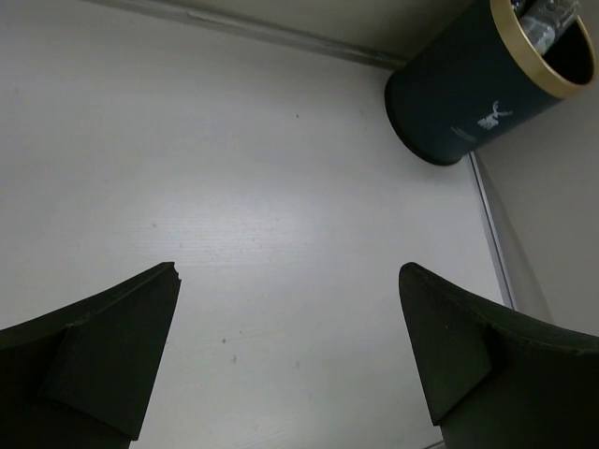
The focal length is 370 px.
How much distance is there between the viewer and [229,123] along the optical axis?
56.2cm

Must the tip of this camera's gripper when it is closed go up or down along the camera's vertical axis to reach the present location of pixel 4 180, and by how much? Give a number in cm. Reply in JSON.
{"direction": "up", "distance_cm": 7.3}

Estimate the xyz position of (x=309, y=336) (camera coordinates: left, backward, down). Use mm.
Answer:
(-10, -523, 152)

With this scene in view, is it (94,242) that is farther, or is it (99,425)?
(94,242)

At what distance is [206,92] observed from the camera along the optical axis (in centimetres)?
55.9

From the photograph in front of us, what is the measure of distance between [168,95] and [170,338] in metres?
0.340

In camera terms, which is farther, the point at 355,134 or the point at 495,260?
the point at 495,260

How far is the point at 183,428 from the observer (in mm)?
422

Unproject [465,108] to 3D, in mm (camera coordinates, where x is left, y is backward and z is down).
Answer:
(-276, -613, -205)

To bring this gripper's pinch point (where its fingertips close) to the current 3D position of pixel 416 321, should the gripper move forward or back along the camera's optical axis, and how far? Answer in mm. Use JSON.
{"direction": "back", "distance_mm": 22}

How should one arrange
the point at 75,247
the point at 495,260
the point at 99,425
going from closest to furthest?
1. the point at 99,425
2. the point at 75,247
3. the point at 495,260

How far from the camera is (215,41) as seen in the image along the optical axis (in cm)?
59.4

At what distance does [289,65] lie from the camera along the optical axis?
64.9 centimetres

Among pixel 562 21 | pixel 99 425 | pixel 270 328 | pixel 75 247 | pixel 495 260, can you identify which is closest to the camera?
pixel 99 425

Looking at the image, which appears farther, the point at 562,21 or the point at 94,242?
the point at 562,21

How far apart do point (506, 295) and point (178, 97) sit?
2.353 feet

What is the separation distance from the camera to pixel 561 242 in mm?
717

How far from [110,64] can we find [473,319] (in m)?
0.576

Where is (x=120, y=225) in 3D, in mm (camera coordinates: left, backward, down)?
(226, -452, -5)

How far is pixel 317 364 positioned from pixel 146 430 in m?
0.229

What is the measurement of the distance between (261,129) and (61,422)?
1.788 feet

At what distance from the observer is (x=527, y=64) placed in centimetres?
51.8

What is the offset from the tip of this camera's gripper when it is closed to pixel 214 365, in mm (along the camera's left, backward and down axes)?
(104, -307, 153)

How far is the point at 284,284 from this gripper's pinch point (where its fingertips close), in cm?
38.5

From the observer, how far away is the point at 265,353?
48.9 centimetres

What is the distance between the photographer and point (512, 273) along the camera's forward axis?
0.775 meters

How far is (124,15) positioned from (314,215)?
16.13 inches
